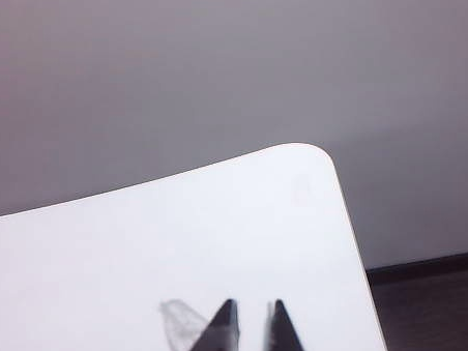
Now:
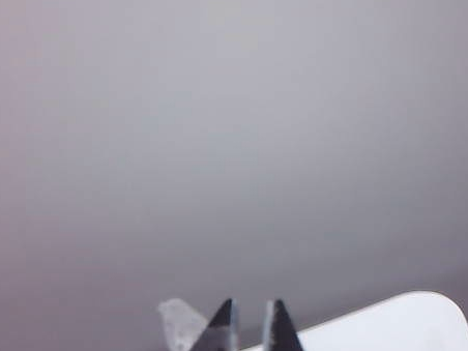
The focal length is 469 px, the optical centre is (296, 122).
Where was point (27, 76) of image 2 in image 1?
out of view
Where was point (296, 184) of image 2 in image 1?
[179, 40]
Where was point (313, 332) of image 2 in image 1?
[180, 178]
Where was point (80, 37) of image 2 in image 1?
out of view
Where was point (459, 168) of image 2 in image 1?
[349, 39]
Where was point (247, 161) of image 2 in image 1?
[123, 6]
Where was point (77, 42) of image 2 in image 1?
out of view
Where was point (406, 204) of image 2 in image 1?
[293, 72]
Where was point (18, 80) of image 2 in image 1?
out of view
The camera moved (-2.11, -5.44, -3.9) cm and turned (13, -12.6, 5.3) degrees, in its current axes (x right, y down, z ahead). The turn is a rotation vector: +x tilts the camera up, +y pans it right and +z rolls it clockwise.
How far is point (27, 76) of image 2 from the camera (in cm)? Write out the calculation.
Match in image 1: out of view, so can't triangulate
Depth by eye: about 79.2 cm
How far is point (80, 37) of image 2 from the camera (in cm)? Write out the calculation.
Match in image 1: out of view, so can't triangulate
Depth by eye: about 76.3 cm
